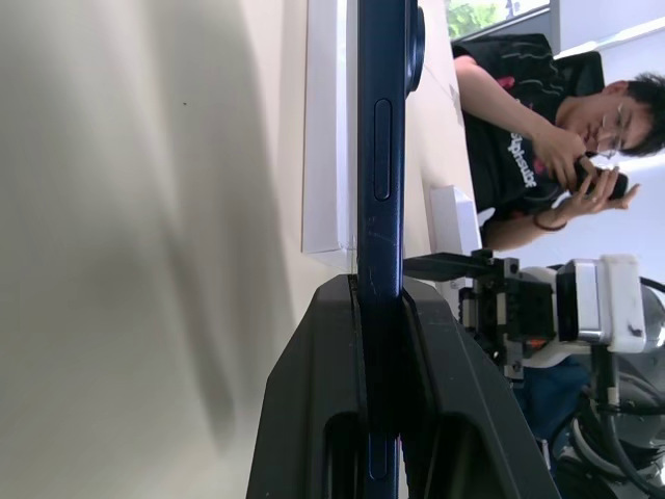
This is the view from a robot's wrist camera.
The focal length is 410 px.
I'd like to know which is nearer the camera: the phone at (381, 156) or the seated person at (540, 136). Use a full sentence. Looking at the phone at (381, 156) and the seated person at (540, 136), what sits nearer the lens is the phone.
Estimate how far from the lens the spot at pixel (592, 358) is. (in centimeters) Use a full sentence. The spot at pixel (592, 358) appears at a camera distance of 21.7 cm.
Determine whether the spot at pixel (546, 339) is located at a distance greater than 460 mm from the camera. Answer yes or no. no
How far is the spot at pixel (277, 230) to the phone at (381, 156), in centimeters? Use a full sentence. Taking depth into account, the spot at pixel (277, 230) and the phone at (381, 156) are 10.7 cm apart.
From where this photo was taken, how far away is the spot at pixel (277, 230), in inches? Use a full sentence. The camera is separated from the spot at pixel (277, 230) by 7.2 in.
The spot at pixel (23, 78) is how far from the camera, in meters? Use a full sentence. Along the camera's viewing axis, the spot at pixel (23, 78) is 0.100 m out.
